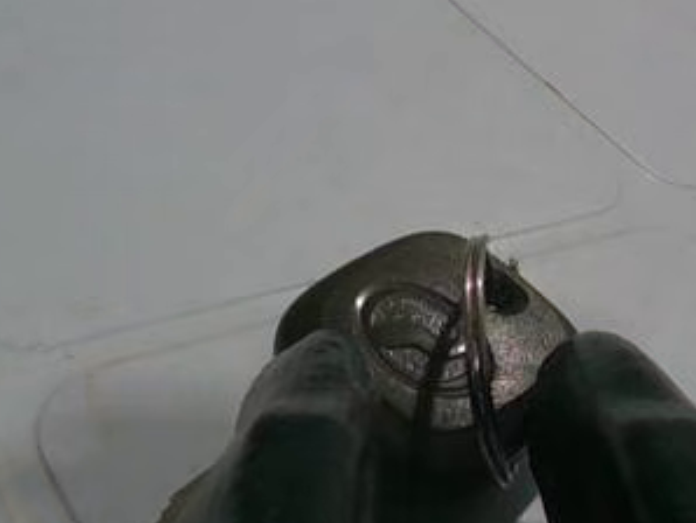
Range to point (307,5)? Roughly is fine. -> 18 centimetres
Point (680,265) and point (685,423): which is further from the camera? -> point (680,265)
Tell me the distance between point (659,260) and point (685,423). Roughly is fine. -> 7 centimetres
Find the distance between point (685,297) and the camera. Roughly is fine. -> 14 centimetres
